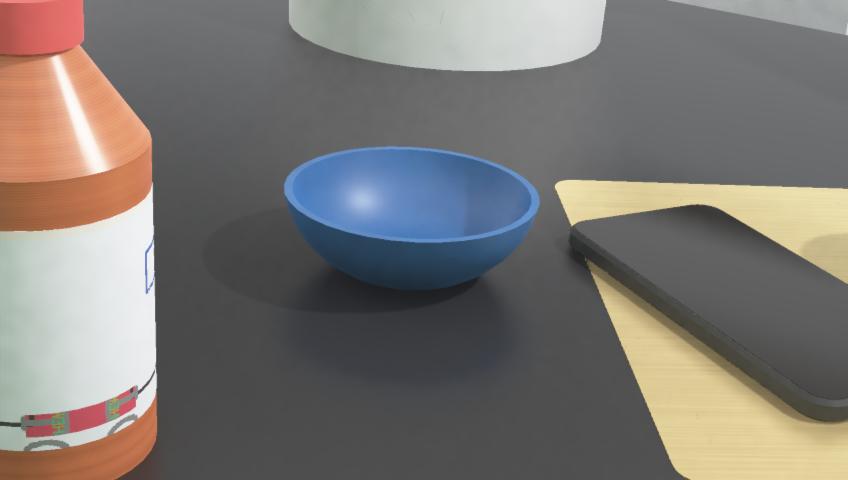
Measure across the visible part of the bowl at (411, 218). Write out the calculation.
True span ≈ 8.7 cm
Edges: (293, 218), (534, 218)
Apparent span = 534 − 293 = 241 px
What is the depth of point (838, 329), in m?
0.48
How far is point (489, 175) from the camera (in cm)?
54.3
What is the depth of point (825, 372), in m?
0.45
